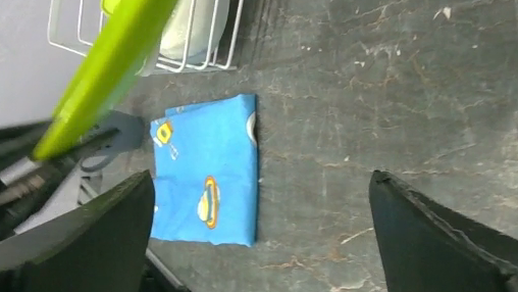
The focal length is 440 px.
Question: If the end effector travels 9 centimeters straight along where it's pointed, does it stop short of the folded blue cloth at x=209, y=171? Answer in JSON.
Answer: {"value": true}

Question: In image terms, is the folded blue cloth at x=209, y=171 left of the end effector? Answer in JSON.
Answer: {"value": true}

